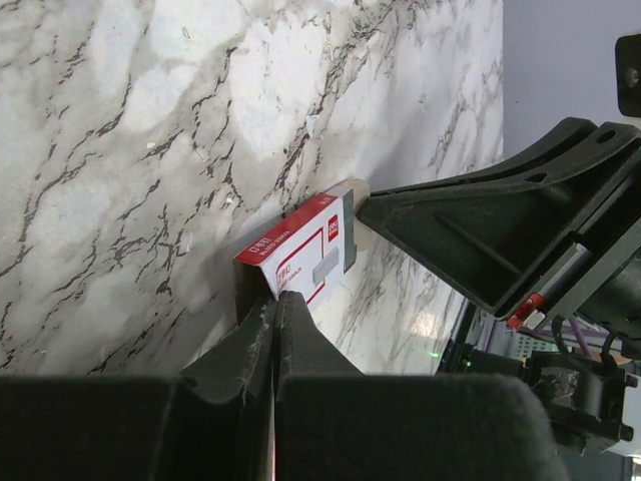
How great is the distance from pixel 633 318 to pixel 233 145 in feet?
0.684

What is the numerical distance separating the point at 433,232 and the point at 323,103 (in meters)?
0.080

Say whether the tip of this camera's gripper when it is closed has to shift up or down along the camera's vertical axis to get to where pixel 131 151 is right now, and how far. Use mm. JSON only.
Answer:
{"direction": "up", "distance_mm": 44}

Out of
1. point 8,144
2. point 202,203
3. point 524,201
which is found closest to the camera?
point 8,144

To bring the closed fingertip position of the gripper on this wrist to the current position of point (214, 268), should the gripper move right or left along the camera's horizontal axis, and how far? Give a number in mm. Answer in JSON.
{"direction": "left", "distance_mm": 22}

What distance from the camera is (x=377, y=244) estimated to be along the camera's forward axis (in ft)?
0.844

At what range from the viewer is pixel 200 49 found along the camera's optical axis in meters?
0.127

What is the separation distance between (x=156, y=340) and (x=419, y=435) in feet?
0.364

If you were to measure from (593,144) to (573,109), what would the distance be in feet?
1.290

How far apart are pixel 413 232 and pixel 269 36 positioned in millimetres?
110

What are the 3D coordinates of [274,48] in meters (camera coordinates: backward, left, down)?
(-0.155, 0.016, -0.069)

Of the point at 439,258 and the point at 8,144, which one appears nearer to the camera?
the point at 8,144

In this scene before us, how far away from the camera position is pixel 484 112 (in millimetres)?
445

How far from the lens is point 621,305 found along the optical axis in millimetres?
212

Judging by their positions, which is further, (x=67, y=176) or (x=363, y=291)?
(x=363, y=291)

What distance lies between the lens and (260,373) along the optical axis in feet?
0.268

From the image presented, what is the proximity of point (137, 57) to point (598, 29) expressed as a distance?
519 millimetres

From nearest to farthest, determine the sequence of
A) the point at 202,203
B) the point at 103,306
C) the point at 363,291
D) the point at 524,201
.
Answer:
the point at 103,306, the point at 202,203, the point at 524,201, the point at 363,291

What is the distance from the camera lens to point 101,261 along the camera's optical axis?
0.108 m

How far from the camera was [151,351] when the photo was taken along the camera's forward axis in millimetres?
125

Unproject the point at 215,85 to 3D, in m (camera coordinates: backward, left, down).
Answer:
(-0.134, 0.033, -0.048)

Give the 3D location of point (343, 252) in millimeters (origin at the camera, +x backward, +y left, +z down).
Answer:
(-195, -10, 5)

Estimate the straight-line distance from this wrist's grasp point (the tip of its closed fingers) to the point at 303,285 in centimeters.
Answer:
1.7

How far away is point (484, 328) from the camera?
0.536 metres

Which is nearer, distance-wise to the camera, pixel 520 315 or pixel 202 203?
pixel 202 203

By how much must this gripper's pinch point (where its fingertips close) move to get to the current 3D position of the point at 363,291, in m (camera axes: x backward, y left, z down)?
(-0.100, -0.037, 0.008)

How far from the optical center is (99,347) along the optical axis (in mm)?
110
